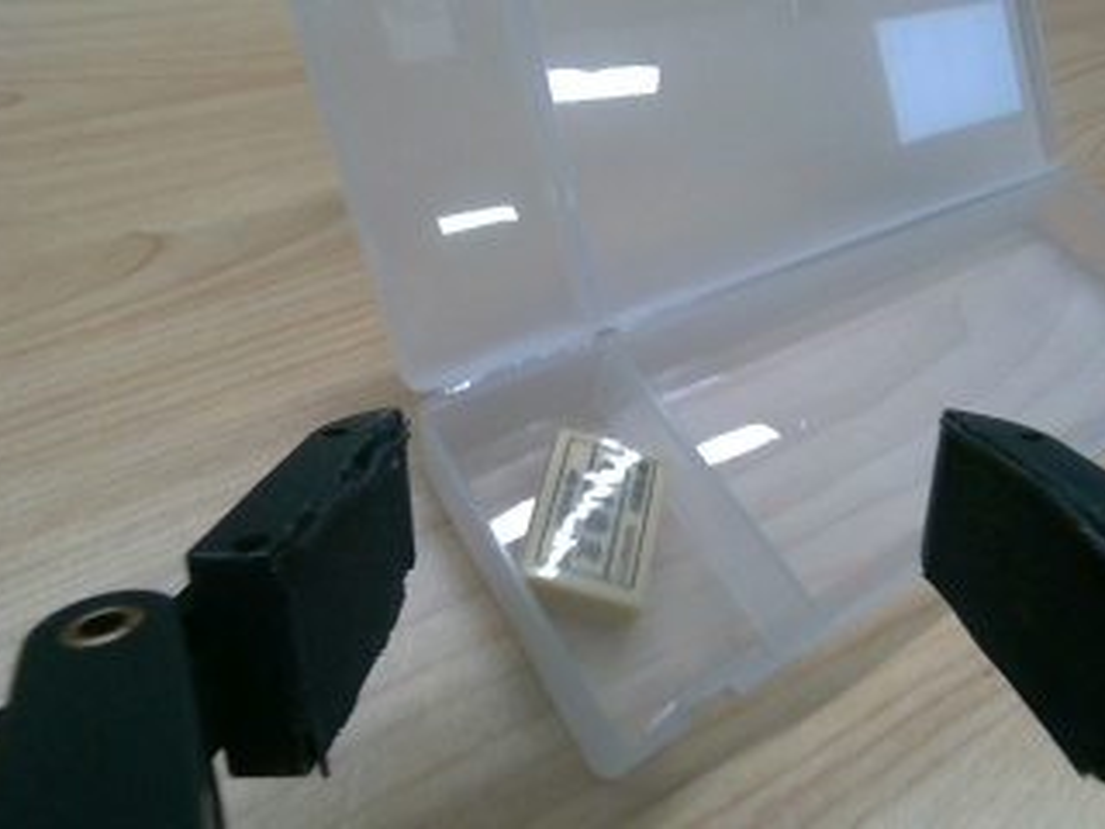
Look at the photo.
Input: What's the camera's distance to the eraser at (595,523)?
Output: 14.0 centimeters
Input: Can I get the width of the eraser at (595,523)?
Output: 2.3 centimeters
